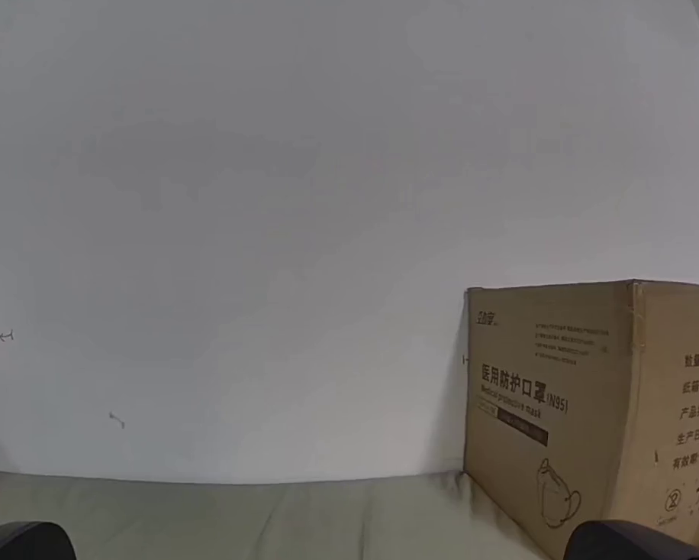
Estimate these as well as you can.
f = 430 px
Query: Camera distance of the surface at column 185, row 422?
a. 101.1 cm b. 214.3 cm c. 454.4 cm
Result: a. 101.1 cm
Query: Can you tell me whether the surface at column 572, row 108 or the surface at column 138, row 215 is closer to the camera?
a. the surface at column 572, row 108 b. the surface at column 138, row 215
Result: b. the surface at column 138, row 215
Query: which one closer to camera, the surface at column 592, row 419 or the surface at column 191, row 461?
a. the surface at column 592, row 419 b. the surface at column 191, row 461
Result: a. the surface at column 592, row 419
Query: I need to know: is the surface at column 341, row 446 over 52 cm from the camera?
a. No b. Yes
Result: b. Yes
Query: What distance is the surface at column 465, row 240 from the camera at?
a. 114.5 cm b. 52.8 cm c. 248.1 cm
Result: a. 114.5 cm
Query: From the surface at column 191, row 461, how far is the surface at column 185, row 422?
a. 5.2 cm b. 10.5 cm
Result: b. 10.5 cm
